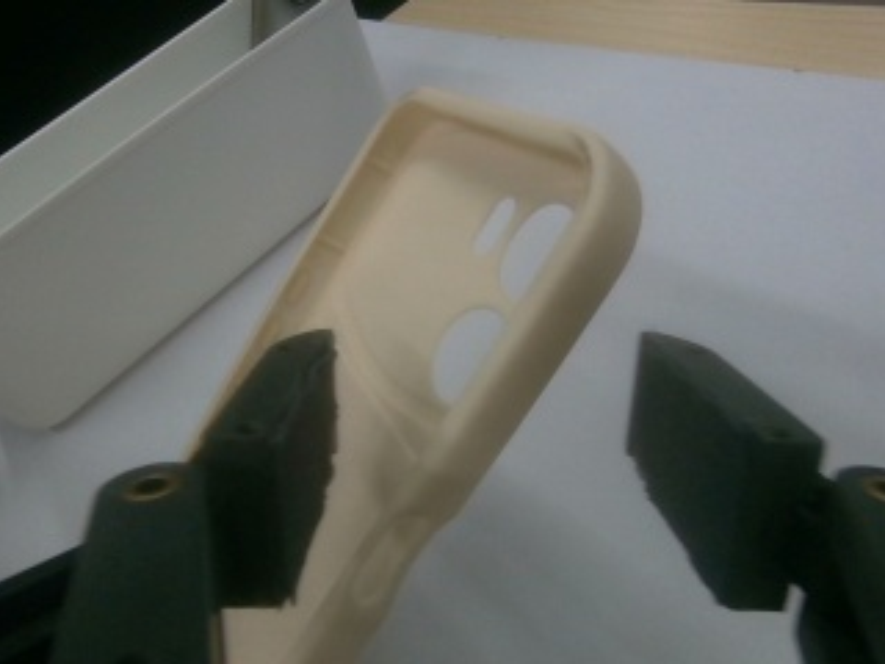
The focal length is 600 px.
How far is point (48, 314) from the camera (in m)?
0.275
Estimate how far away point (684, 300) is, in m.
0.228
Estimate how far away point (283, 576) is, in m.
0.076
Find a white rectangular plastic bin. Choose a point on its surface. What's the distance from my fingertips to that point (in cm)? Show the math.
Where the fingertips would meet: at (478, 367), depth ≈ 11.2 cm
White rectangular plastic bin: at (23, 289), depth ≈ 26.3 cm
Ahead = object depth - fingertip depth = 26.3 - 11.2 = 15.1 cm
Right of the fingertips ≈ -18.8 cm
Down from the fingertips ≈ -2.5 cm
Total distance = √(ahead² + right² + down²) = √(15.1² + (-18.8)² + (-2.5)²) = 24.2 cm
